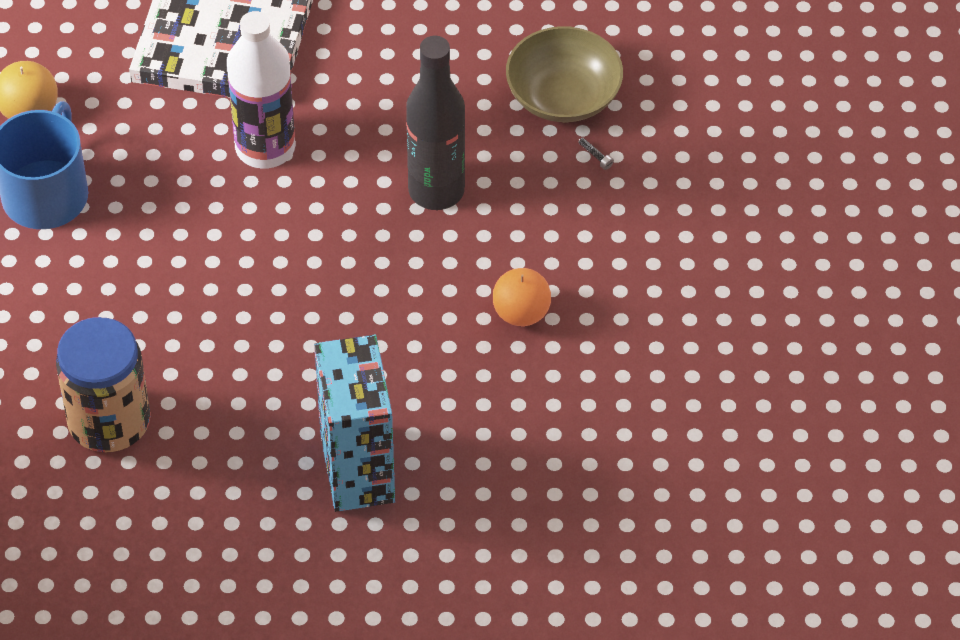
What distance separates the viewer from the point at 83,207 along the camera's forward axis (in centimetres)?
327.1

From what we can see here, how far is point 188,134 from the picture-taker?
3.33m

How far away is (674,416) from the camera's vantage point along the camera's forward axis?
312.4 cm

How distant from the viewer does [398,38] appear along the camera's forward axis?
340.7 cm

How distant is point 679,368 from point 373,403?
376mm

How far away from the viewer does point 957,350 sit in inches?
124.86

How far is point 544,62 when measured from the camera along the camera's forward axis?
337.6 cm

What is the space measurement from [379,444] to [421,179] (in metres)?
0.38

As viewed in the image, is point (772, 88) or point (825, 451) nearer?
point (825, 451)

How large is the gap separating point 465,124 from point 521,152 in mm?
71

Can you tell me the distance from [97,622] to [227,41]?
2.350 feet

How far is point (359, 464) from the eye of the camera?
2.99 metres

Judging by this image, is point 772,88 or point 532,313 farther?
point 772,88

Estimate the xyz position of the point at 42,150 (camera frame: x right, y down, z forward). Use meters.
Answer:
(-0.464, -0.180, 3.288)

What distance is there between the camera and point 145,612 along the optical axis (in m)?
2.99

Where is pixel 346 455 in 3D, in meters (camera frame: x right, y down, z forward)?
(-0.128, 0.130, 2.977)

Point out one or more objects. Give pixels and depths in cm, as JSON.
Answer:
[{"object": "jar", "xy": [103, 384], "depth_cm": 299.8}, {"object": "bottle", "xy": [261, 95], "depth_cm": 320.2}]
